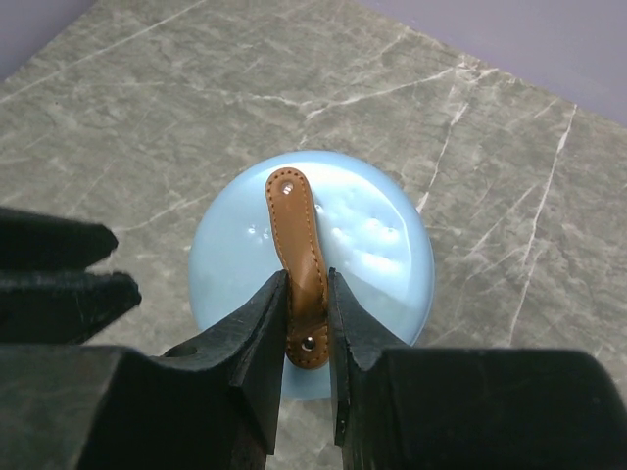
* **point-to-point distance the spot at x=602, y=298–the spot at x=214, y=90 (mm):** 415
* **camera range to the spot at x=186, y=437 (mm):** 47
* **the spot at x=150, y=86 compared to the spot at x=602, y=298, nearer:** spot at x=602, y=298
